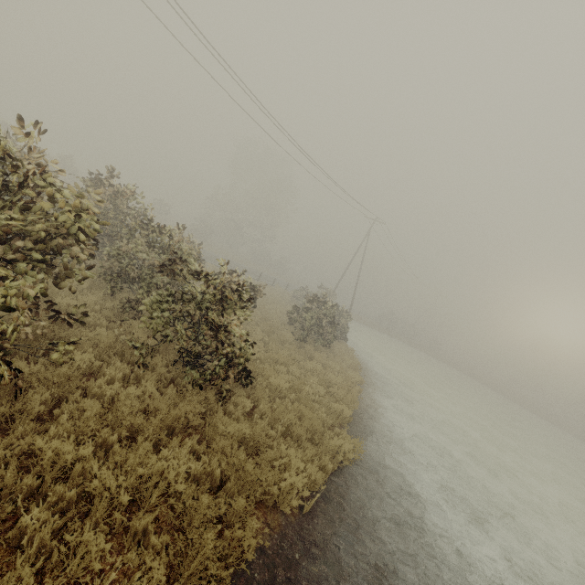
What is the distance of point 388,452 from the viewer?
927 cm

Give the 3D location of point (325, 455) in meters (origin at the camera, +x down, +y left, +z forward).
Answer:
(3.87, -0.79, 6.95)

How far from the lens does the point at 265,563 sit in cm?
413

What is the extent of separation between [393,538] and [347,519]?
3.54ft

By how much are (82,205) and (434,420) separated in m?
17.1

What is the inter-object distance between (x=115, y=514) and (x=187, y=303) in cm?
363

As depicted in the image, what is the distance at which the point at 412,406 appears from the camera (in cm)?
1572

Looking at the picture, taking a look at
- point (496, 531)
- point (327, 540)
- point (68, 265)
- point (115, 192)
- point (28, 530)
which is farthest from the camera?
point (115, 192)

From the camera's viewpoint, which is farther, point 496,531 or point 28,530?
point 496,531

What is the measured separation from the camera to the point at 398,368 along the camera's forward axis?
972 inches

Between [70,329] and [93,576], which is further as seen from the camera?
[70,329]

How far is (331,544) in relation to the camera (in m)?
4.98

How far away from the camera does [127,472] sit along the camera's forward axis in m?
4.02

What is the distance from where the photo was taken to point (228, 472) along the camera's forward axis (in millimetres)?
4754

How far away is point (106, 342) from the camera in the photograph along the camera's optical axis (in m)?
6.41

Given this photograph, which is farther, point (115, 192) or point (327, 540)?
point (115, 192)

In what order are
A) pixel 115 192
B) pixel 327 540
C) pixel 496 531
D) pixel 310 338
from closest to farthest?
pixel 327 540
pixel 496 531
pixel 115 192
pixel 310 338

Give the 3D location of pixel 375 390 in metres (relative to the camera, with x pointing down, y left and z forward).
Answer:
(4.98, -4.20, 14.84)
